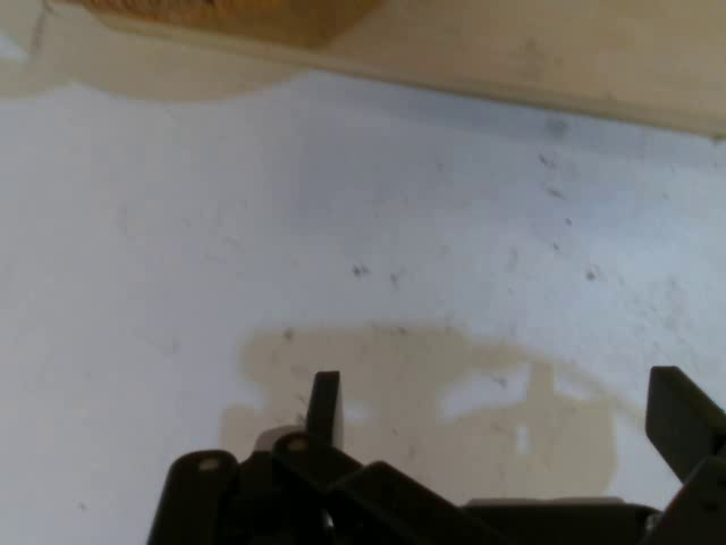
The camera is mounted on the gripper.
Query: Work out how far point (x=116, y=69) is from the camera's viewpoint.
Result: About 30.8 cm
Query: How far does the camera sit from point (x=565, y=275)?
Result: About 29.6 cm
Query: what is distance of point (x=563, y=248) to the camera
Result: About 29.8 cm
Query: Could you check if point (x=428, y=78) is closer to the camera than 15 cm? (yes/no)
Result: No
